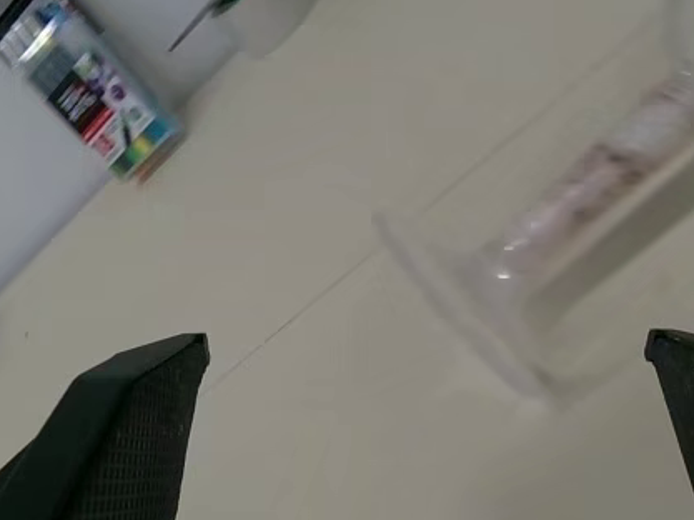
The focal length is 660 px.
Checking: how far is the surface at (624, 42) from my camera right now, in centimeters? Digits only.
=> 25.4
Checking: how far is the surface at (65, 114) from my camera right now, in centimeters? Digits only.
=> 54.0
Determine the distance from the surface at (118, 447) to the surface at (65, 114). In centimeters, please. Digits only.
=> 53.2
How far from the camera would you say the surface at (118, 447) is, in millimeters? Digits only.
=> 68
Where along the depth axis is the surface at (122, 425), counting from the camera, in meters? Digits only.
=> 0.070
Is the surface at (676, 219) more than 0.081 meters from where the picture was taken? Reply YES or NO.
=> YES
